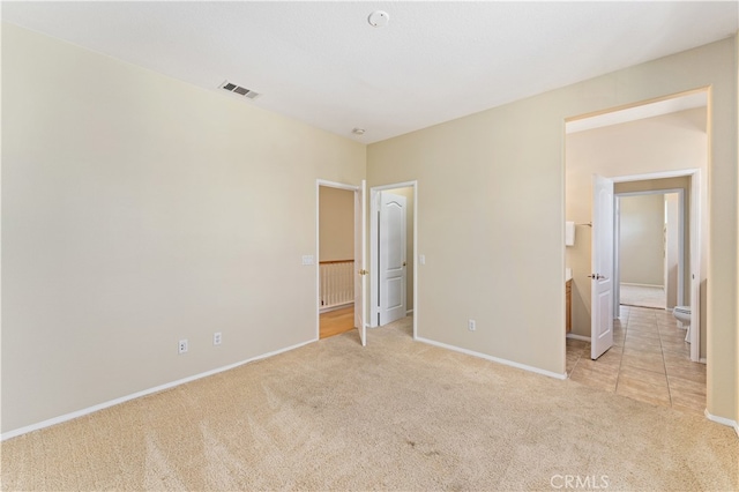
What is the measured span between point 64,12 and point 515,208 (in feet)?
13.2

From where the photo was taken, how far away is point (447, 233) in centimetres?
382

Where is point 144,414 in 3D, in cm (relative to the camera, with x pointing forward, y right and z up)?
(234, -176, -132)

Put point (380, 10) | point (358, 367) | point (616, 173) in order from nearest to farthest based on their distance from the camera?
point (380, 10)
point (358, 367)
point (616, 173)

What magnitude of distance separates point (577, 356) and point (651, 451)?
1.73m

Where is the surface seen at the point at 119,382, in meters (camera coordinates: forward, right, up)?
(2.51, -2.10, -1.15)

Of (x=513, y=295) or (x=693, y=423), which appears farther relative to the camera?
(x=513, y=295)

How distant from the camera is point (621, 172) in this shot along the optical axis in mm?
3885

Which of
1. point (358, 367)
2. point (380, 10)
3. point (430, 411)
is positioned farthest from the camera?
point (358, 367)

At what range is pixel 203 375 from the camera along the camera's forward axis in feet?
9.83

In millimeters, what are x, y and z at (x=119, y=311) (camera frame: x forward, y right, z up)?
(2514, -2107, -550)

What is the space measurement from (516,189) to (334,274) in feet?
12.5

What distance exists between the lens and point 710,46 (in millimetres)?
2250

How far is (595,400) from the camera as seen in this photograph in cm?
255

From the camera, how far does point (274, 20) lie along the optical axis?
2.02 metres

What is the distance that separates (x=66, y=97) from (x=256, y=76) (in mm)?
1423

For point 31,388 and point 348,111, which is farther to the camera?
point 348,111

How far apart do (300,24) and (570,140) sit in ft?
13.0

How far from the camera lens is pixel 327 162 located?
4176mm

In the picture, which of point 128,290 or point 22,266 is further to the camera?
point 128,290

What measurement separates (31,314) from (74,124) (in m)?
1.45

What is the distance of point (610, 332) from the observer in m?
3.80

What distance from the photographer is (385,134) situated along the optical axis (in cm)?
430
